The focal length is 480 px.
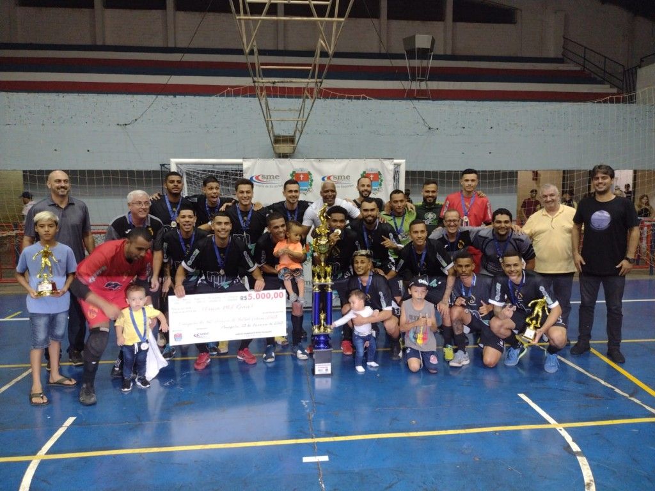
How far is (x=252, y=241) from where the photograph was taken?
6160 millimetres

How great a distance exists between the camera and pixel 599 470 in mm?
3537

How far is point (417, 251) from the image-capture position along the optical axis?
5.83 m

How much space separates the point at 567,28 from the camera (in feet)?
63.4

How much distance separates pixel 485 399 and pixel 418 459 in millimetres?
1355

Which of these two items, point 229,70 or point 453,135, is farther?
point 229,70

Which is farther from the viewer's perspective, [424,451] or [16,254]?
[16,254]

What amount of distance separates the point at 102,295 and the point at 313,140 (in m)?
8.65

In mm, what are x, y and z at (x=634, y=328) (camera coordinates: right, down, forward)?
(4407, 1199, 6938)

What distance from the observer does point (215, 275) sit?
567cm

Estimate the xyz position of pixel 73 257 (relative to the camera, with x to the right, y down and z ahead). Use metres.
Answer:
(-2.54, 0.13, 4.84)

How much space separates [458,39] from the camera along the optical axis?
19.6m

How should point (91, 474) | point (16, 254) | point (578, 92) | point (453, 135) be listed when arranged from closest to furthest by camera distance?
1. point (91, 474)
2. point (16, 254)
3. point (453, 135)
4. point (578, 92)

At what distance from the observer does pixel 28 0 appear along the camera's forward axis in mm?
17922

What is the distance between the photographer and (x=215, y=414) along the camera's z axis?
14.6 ft

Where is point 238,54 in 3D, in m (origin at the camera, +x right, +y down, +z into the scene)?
(-3.35, -7.22, 18.25)

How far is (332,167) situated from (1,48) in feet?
49.5

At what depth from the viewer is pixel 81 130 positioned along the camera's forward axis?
12.0 m

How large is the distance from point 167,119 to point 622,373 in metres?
11.1

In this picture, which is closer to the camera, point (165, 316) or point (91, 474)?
point (91, 474)

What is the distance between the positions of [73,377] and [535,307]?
5245 mm

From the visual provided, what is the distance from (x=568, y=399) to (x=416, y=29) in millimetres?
17846

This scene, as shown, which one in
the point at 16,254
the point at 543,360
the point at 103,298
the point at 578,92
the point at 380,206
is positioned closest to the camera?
the point at 103,298
